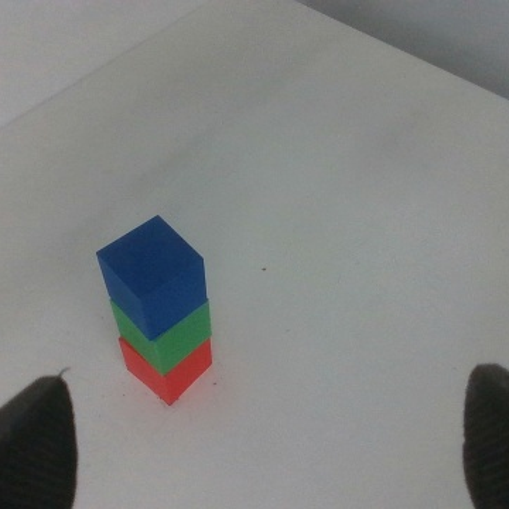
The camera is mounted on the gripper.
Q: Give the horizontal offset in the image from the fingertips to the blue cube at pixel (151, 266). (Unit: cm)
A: Approximately 6.6 centimeters left.
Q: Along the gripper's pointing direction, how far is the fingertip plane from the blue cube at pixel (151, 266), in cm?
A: I'd say 28.6 centimeters.
